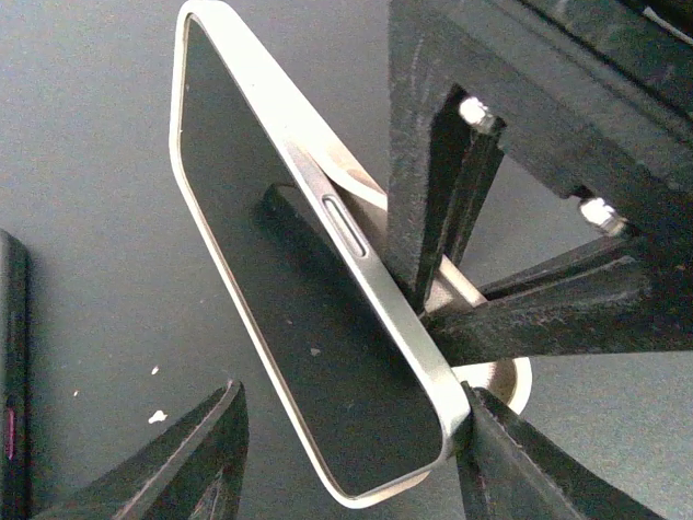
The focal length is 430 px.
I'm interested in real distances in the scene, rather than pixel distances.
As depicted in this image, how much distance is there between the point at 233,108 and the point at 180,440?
87 mm

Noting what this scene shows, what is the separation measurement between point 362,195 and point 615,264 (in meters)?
0.051

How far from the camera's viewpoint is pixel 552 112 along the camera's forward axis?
0.048 m

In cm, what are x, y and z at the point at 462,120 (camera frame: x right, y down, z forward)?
(1.8, -2.2, 6.7)

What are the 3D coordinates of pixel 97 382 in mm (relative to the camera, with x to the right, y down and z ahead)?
(-96, 47, 165)

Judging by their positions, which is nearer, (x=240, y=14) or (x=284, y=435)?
(x=284, y=435)

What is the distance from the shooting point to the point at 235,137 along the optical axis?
12.3cm

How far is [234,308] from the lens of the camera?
0.569 ft

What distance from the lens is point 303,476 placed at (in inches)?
5.59

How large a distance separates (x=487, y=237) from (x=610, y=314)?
0.122m

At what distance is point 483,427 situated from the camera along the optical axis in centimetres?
8.3

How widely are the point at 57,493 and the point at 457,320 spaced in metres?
0.153

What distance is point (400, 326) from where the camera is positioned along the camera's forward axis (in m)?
0.086

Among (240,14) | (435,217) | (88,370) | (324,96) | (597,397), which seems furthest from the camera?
(240,14)

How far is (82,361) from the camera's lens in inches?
6.66

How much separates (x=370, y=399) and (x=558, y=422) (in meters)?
0.082

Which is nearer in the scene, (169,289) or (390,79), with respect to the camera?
(390,79)

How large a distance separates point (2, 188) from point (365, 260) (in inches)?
8.85

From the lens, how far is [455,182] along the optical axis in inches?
3.07

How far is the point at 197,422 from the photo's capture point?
0.078 metres

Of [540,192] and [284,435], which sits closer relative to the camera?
[284,435]

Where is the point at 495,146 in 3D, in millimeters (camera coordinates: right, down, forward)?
(30, -23, 87)

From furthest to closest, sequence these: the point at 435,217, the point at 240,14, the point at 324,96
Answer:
the point at 240,14, the point at 324,96, the point at 435,217
